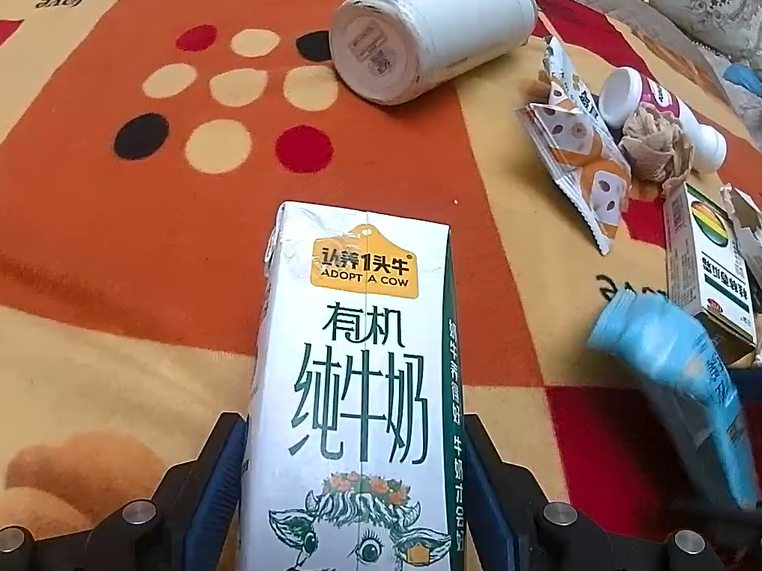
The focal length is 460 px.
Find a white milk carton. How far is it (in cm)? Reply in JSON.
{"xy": [355, 425], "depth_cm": 9.5}
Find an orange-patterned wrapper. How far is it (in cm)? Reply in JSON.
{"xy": [572, 156], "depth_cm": 20.0}
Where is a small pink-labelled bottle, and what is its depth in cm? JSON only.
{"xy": [671, 104], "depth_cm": 24.1}
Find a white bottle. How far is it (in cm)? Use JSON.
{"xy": [429, 37], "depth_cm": 19.1}
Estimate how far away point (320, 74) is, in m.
0.241
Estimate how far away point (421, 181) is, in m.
0.213
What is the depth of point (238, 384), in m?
0.152
